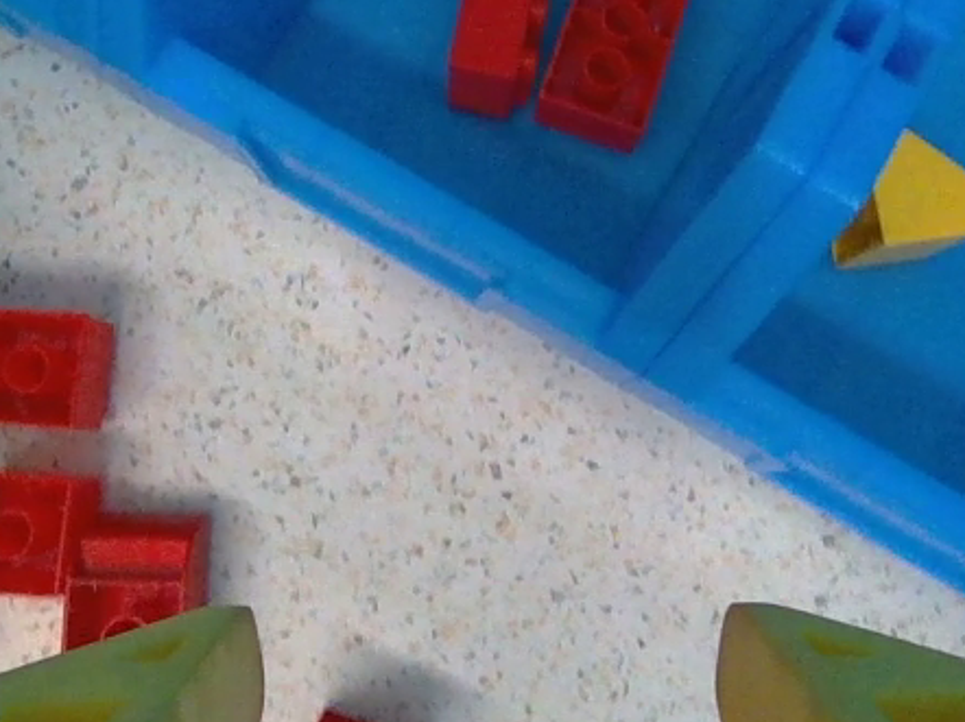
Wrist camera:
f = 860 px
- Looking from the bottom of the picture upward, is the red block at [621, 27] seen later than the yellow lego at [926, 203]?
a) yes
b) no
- a
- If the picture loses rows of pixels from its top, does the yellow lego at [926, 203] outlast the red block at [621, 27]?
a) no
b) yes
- b
